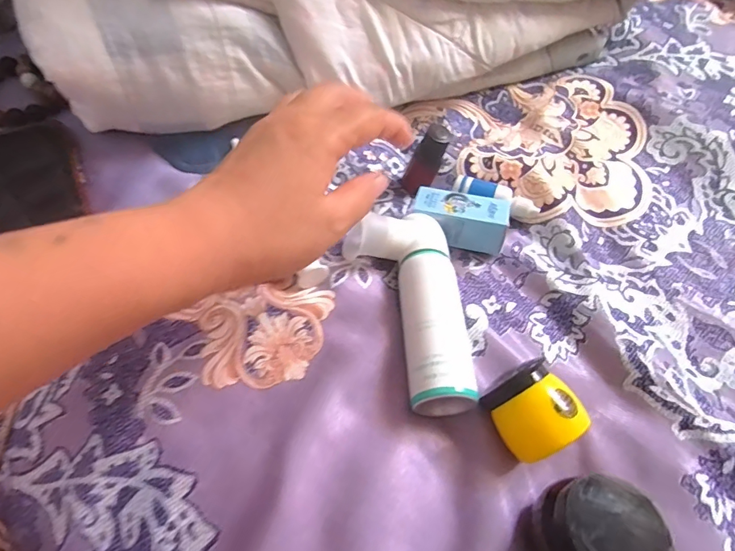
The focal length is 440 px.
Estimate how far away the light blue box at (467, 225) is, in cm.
33.7
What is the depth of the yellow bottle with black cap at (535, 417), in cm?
25.0
